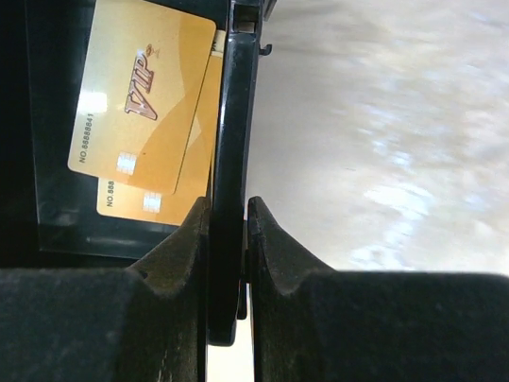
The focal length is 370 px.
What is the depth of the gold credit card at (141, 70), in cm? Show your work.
Actual size ≈ 8.5 cm
Edges: (115, 179), (158, 5)
Apparent size = √((158 − 115)² + (179 − 5)²) = 179 px
Distance = focal length × actual size ÷ apparent size = 370 × 8.5 ÷ 179 = 17.6 cm
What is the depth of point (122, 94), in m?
0.174
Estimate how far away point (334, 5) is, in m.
0.170
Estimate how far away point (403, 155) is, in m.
0.190
